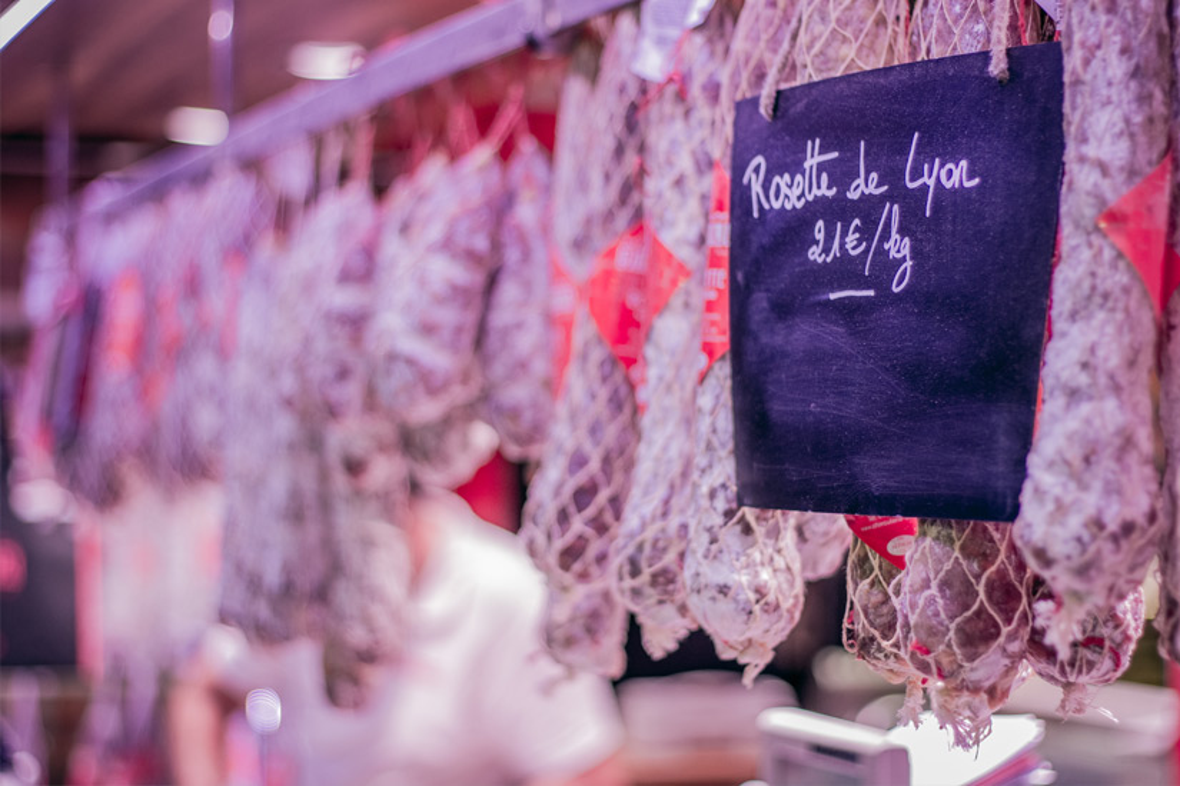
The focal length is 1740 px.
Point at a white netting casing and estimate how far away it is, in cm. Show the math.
Location: (590, 379)
Edge pixels: (572, 665), (624, 13)
Size in the image = √((624 − 572)² + (665 − 13)²) = 654 px
Actual size ≈ 50.0 cm
Distance from the camera = focal length × actual size / size in the image = 1740 × 50.0 / 654 = 133.0 cm
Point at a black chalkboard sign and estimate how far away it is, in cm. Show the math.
Location: (894, 285)
Edge pixels: (856, 512), (933, 62)
Size in the image = √((933 − 856)² + (512 − 62)²) = 457 px
Actual size ≈ 28.4 cm
Distance from the camera = focal length × actual size / size in the image = 1740 × 28.4 / 457 = 108.1 cm
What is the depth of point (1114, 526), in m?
0.947
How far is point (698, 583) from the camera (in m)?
1.150
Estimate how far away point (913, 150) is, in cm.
107.8
